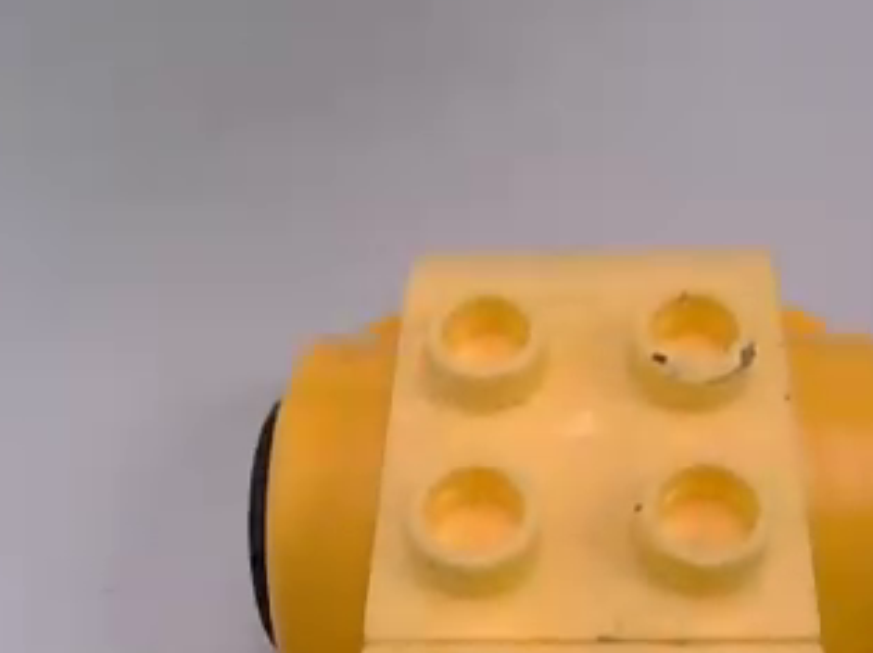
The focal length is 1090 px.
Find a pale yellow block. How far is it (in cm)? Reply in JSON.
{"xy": [568, 384], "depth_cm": 8.7}
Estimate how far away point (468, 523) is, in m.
0.08
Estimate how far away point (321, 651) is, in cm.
9.2
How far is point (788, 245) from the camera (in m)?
0.15
